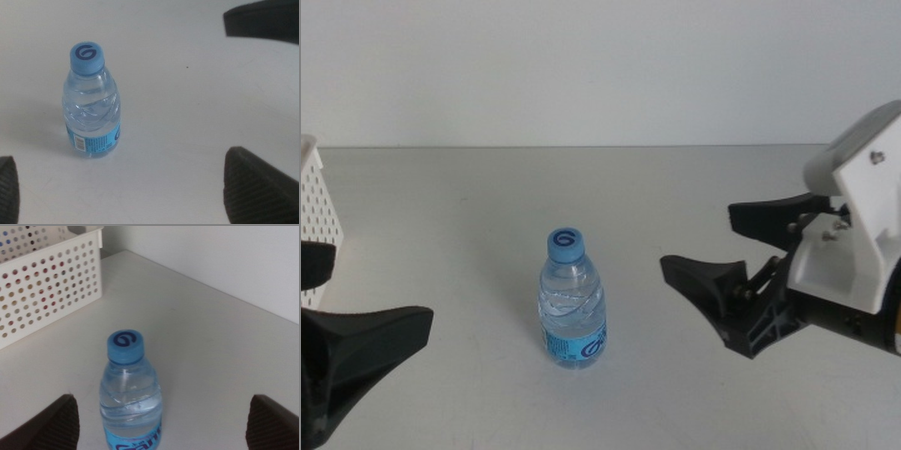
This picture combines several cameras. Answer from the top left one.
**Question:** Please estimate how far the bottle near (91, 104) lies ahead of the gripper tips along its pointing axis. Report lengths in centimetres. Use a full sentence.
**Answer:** To be level with the bottle near (91, 104), the gripper must still advance 20.9 centimetres.

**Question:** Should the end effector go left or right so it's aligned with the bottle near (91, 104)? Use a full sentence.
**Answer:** To center on the bottle near (91, 104), the arm must translate left.

